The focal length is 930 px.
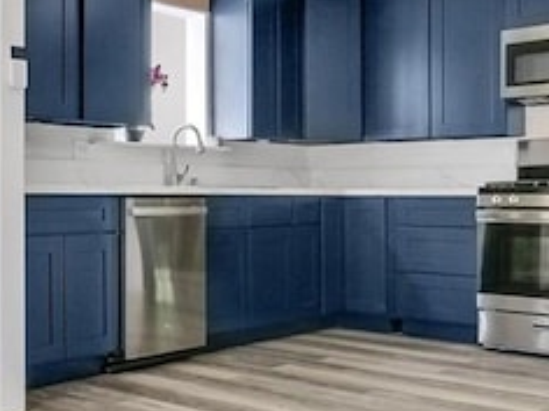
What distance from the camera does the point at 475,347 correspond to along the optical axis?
512 centimetres

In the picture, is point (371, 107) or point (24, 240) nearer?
point (24, 240)

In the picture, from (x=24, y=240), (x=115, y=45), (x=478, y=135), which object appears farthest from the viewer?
(x=478, y=135)

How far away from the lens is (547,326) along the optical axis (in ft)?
15.6

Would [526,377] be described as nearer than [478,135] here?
Yes

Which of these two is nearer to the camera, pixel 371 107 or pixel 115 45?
pixel 115 45

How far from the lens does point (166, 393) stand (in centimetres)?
404

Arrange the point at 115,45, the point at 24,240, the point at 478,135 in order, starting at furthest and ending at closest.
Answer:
1. the point at 478,135
2. the point at 115,45
3. the point at 24,240

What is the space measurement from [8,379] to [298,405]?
112cm

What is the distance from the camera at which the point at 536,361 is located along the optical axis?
470 cm

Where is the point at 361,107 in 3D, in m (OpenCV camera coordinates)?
(0.57, -0.64, 5.99)

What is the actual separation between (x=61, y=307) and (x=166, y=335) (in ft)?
2.13

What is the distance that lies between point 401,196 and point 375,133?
1.87 feet

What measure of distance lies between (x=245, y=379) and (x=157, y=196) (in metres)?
0.98

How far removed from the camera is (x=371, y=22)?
19.4ft

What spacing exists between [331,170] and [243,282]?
1541 millimetres

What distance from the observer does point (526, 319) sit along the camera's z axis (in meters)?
4.85

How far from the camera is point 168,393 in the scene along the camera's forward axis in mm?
4040

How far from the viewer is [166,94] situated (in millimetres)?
5676

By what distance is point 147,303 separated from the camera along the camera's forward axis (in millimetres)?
4553

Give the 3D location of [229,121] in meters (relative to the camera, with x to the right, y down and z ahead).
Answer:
(-0.27, -0.52, 5.70)

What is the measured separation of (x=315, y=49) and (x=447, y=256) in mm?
1589

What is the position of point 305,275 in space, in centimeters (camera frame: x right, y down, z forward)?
(19, 41, 559)
